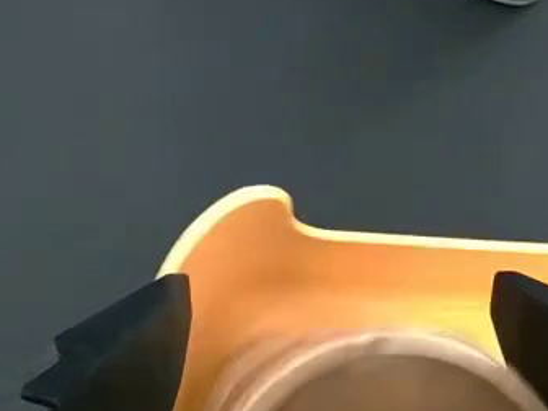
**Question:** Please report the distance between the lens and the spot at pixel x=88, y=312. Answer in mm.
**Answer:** 191

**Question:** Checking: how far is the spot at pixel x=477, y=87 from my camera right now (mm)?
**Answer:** 253

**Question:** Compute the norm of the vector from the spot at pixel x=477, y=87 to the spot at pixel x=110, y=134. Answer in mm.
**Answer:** 171

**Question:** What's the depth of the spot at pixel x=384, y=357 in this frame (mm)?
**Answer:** 87

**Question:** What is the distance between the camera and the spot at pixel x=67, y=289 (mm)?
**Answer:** 192

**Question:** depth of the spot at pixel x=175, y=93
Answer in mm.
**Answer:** 222

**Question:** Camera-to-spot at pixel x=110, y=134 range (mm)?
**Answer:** 211

